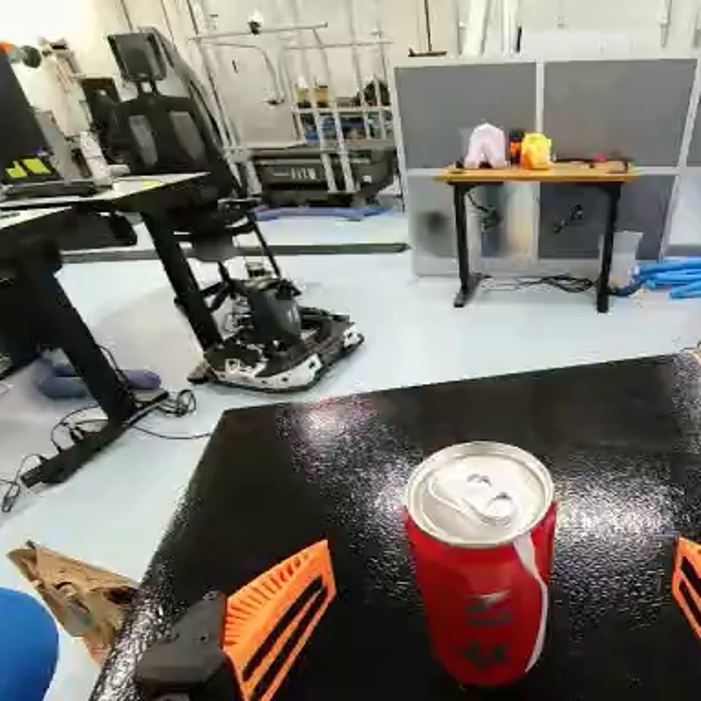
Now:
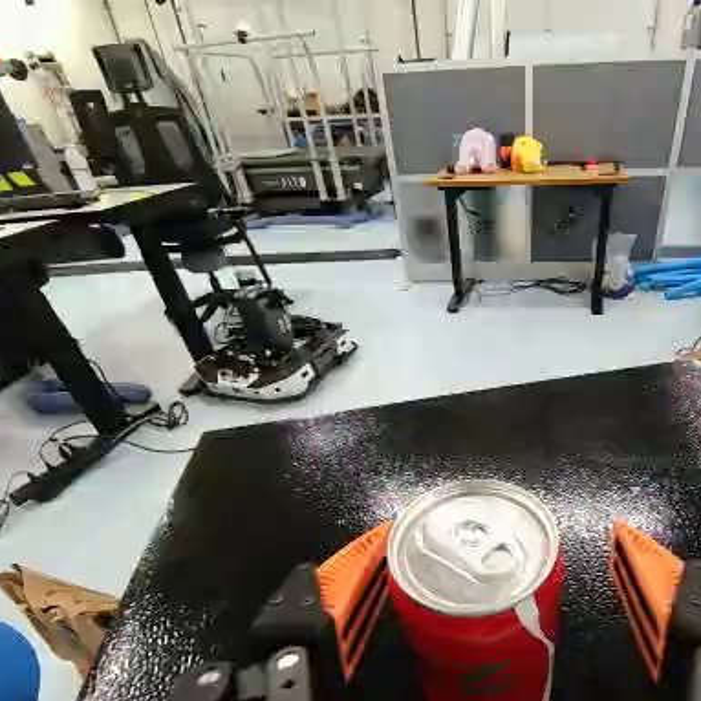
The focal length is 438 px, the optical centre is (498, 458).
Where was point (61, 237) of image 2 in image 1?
[75, 223]
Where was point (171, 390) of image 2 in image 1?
[179, 378]
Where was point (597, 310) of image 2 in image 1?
[603, 308]
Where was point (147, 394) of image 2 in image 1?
[157, 381]
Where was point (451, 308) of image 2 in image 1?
[457, 303]
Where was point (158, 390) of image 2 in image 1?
[167, 378]
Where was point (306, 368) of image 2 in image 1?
[313, 359]
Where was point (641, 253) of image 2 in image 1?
[648, 252]
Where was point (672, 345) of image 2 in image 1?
[676, 343]
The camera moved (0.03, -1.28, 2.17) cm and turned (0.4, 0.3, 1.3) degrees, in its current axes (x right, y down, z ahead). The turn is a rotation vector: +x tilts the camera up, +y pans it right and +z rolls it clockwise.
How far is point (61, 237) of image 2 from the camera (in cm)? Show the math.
Same point in image 1: (75, 223)
Lens distortion: too large to triangulate
Depth by eye ≈ 135.6 cm
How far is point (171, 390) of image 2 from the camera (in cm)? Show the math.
Same point in image 1: (179, 378)
Lens distortion: small
With the camera's turn undone = (179, 378) rotated by (-0.4, -0.3, -1.3) degrees = (174, 388)
Disparity in x = 174 - 171 = 3 px, too small to triangulate
Depth by eye ≈ 205.9 cm
